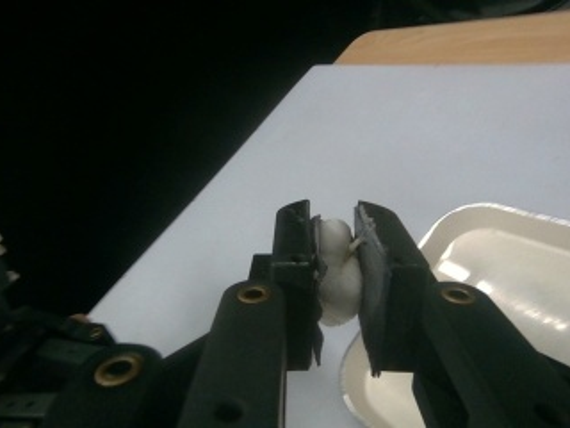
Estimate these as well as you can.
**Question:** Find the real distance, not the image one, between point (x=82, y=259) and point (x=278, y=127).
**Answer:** 16.4 inches

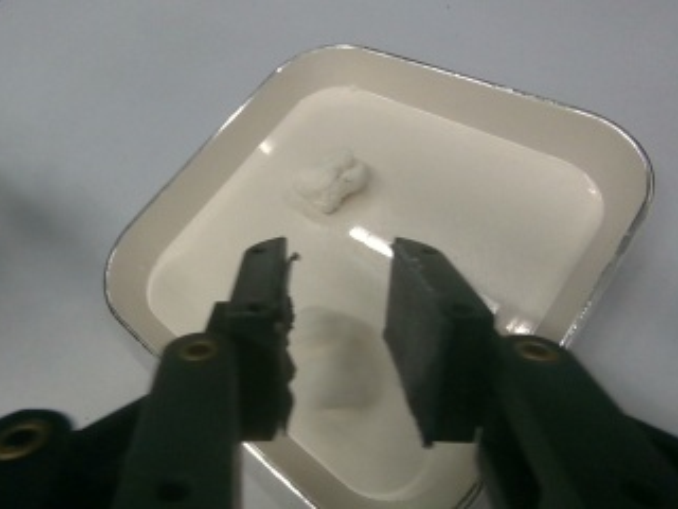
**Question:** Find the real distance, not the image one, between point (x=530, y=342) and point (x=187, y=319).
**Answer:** 5.1 inches

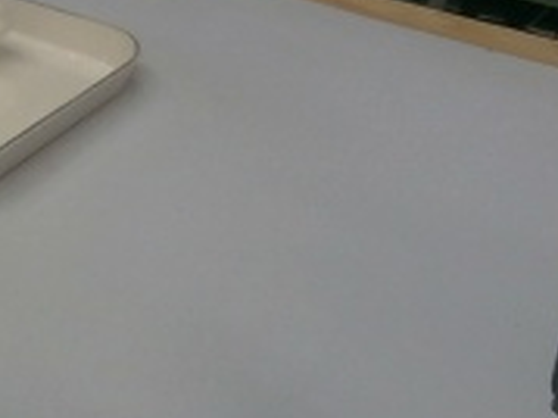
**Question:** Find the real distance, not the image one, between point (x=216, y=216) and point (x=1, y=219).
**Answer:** 3.2 inches

